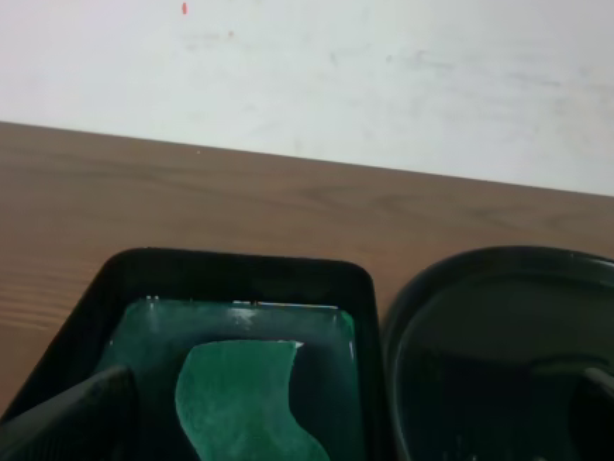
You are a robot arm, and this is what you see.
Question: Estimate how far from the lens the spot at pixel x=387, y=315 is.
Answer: 33.0 centimetres

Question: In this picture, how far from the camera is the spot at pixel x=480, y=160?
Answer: 58.7 centimetres

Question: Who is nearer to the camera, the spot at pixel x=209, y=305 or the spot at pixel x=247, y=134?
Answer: the spot at pixel x=209, y=305

